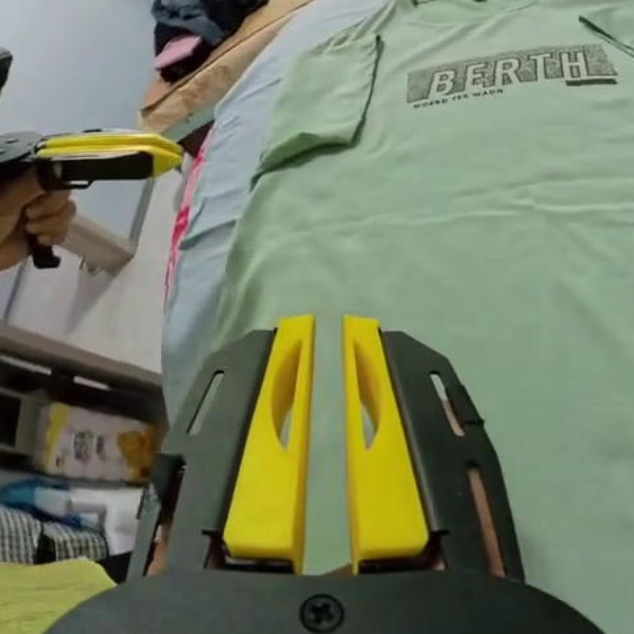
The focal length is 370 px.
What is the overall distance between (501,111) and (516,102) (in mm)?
23

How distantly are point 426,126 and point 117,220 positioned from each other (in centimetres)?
302.0

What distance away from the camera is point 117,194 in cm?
272.6

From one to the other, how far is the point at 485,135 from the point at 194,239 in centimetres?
40.2

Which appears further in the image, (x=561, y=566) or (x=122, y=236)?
(x=122, y=236)

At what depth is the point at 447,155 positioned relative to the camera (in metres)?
0.34

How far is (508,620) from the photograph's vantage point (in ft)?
0.13

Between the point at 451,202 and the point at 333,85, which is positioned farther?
the point at 333,85

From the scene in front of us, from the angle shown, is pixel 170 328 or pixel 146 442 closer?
pixel 170 328

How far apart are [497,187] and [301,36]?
60.4 centimetres

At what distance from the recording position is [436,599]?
43 mm

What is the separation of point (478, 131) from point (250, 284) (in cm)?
30.5

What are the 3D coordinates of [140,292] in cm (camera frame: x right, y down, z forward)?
(-129.4, -18.8, 250.6)

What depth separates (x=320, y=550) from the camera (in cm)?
26.7

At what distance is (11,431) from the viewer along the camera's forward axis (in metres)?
1.42

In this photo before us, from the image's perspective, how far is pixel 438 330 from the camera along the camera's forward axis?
0.29 metres

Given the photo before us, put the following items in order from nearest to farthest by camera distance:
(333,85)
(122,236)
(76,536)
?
1. (333,85)
2. (76,536)
3. (122,236)

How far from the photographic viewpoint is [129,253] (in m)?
2.78

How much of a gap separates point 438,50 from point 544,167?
0.27 metres

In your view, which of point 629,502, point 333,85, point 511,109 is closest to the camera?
point 629,502

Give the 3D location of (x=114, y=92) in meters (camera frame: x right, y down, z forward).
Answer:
(-1.757, -1.952, 2.558)

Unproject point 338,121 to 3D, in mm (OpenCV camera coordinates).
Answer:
(27, -258, 443)

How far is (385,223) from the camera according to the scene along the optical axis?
35.3cm
